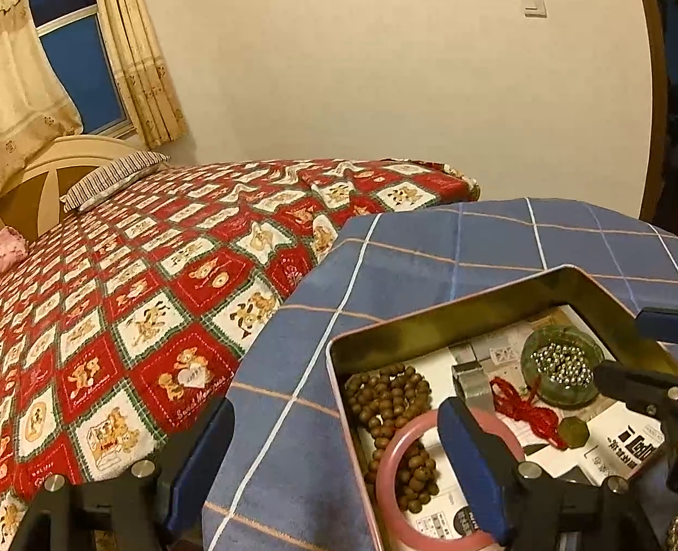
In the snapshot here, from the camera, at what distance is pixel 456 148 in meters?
1.345

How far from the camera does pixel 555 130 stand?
1.004 meters

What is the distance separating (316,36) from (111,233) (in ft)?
4.498

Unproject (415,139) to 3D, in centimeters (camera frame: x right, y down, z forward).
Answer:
(35.3, -63.9, 145.3)

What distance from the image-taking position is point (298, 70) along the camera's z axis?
1610mm

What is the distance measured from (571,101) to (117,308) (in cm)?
143.9

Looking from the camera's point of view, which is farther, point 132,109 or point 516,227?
point 132,109

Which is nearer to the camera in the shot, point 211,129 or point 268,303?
point 268,303

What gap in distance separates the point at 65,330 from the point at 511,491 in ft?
1.734

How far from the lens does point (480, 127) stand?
121.6cm

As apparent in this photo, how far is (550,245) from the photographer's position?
312 millimetres

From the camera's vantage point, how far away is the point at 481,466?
0.071m

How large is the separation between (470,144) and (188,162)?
1.791 meters

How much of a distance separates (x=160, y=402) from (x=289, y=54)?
1.896 metres

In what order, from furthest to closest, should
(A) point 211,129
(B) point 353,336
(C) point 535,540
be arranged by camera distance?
1. (A) point 211,129
2. (B) point 353,336
3. (C) point 535,540

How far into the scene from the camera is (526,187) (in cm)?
122.3

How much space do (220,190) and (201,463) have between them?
2.541 ft

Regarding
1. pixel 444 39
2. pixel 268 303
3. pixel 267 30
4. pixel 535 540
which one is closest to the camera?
pixel 535 540

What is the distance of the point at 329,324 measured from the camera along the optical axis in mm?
270

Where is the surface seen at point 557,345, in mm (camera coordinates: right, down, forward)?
(151, 44, 192)

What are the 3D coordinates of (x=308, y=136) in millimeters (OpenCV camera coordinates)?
(-176, -828, 1862)

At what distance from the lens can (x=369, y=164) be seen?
0.669m

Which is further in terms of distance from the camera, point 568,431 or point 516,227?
point 516,227
